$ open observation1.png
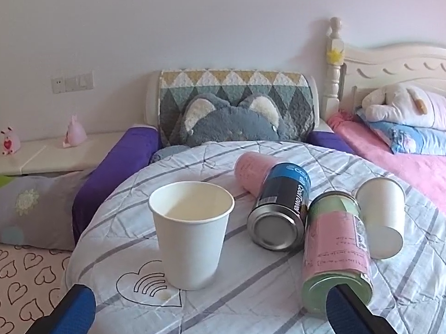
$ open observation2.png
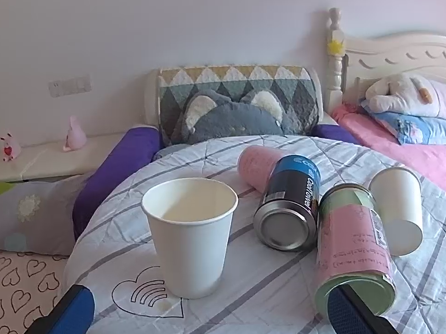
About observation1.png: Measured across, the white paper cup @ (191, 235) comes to 61 mm.
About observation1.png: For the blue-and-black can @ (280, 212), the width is 60 mm.
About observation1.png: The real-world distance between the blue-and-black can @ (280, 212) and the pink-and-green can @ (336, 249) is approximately 81 mm.
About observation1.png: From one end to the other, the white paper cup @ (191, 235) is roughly 101 mm.
